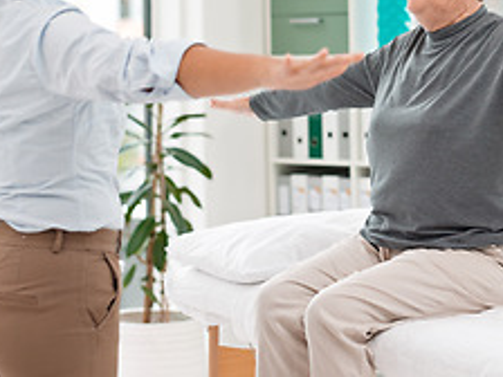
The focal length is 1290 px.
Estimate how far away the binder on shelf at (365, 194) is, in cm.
470.7
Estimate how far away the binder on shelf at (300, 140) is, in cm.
484.8
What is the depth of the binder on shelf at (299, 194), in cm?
483.6
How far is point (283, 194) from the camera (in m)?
4.910
